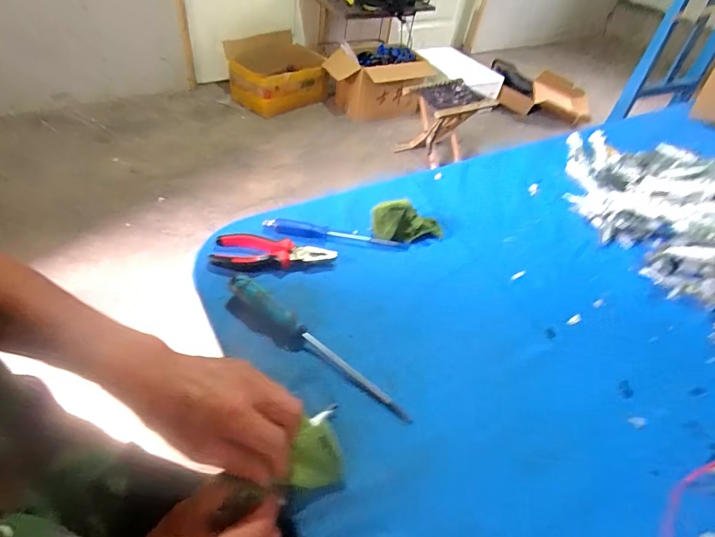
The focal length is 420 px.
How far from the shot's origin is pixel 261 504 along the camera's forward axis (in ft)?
1.07

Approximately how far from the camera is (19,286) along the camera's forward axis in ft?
1.07

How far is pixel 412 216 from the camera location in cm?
59.9

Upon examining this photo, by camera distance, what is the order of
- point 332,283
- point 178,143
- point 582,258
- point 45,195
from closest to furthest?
point 332,283
point 582,258
point 45,195
point 178,143

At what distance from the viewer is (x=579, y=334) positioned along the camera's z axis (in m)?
0.53

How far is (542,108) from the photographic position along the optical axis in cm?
241.7

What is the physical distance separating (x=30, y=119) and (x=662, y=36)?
243.4 cm

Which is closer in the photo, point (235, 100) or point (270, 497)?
point (270, 497)

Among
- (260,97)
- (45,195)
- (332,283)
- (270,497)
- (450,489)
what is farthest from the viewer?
(260,97)

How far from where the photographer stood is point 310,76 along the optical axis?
2.08 m

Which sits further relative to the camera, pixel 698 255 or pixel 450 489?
pixel 698 255

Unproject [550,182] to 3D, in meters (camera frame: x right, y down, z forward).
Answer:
(0.337, -0.151, 0.754)

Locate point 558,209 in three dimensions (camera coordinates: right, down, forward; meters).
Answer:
(0.330, -0.097, 0.710)

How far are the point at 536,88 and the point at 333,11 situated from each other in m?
1.26

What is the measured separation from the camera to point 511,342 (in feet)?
1.68

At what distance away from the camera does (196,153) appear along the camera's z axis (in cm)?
185.8

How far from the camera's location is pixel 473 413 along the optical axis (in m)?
0.44

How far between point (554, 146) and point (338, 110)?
1754 mm

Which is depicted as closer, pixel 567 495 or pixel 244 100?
pixel 567 495

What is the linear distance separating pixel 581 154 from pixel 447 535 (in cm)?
72.9

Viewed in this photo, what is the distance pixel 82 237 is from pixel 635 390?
1.58 meters

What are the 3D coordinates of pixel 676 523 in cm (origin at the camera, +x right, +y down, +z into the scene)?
(28.3, 22.7, 38.8)

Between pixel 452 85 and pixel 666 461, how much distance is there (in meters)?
1.71
